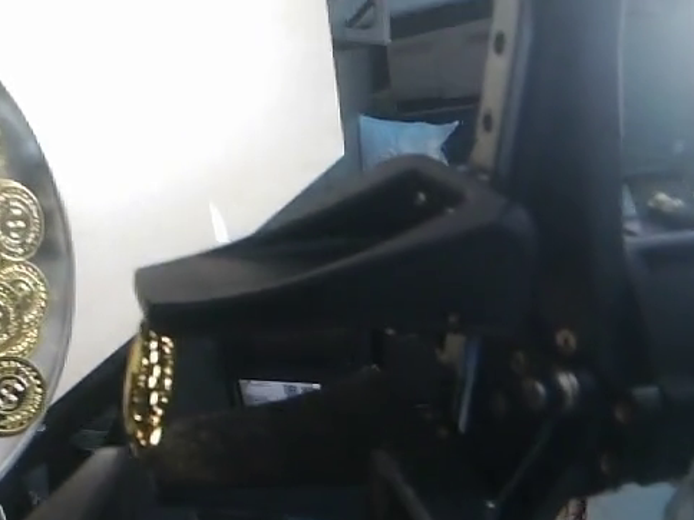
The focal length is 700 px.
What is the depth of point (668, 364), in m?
0.148
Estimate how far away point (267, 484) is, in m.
0.159
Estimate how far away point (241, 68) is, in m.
0.584
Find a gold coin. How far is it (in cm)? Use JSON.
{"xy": [7, 386], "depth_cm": 31.9}
